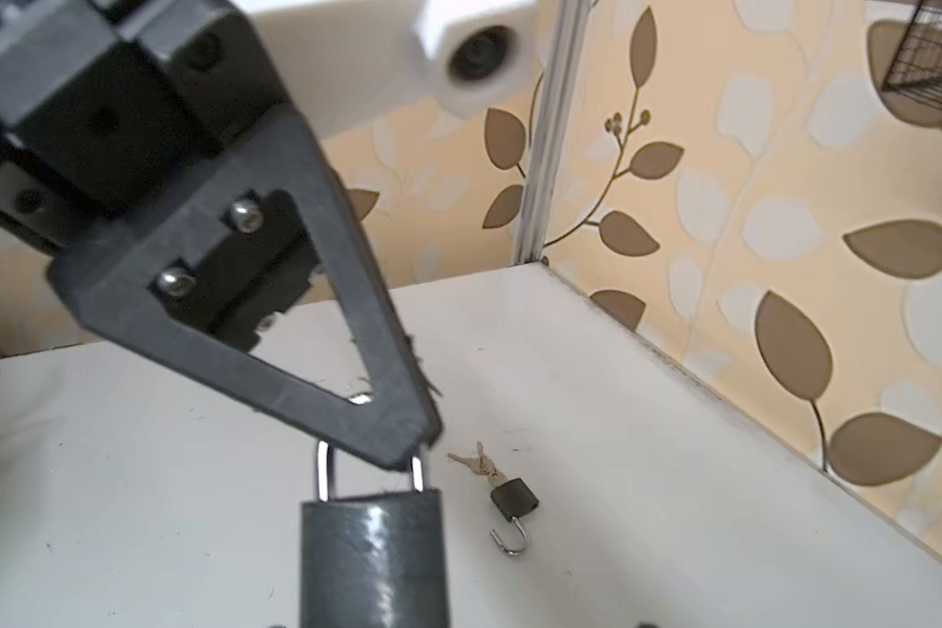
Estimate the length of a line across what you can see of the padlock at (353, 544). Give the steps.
True span ~ 3.0 cm
Edge pixels: (301, 544), (443, 544)
Span in pixels = 443 - 301 = 142 px
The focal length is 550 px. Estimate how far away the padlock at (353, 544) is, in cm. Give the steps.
Distance = focal length * true span / span in pixels = 550 * 3.0 / 142 = 11.6 cm
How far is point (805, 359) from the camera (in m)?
0.59
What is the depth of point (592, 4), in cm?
74.2
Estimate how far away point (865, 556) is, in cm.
47.8
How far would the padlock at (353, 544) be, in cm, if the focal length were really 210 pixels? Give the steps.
Distance = focal length * true span / span in pixels = 210 * 3.0 / 142 = 4.4 cm
